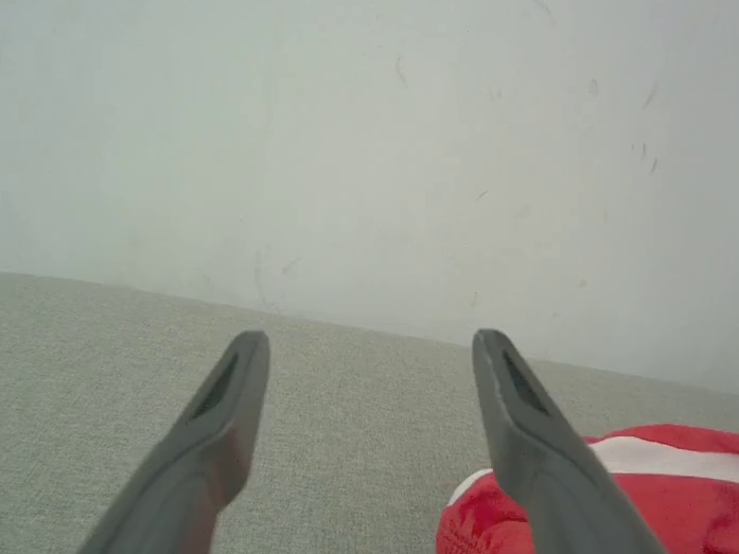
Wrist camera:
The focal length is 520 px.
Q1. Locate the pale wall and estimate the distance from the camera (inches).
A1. (391, 115), 21.9 inches

